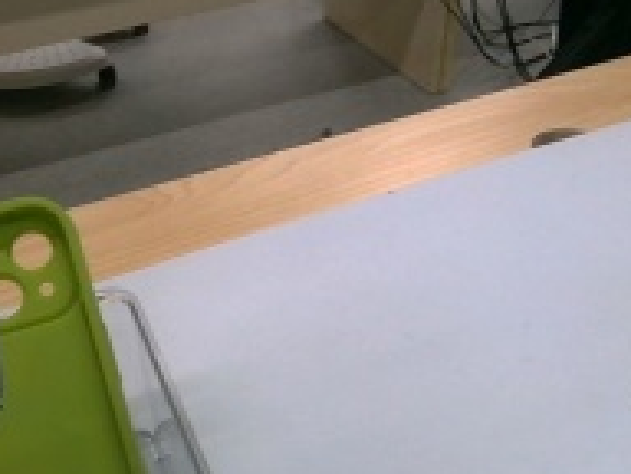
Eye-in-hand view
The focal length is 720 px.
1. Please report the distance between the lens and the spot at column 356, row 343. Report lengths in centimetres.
31.6 centimetres
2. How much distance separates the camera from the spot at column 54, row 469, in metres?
0.208 metres
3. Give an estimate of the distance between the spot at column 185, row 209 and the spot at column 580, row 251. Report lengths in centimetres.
21.8 centimetres
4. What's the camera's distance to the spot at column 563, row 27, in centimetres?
154.6 centimetres
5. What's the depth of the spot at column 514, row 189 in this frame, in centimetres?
40.5 centimetres
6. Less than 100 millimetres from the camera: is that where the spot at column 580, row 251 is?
no
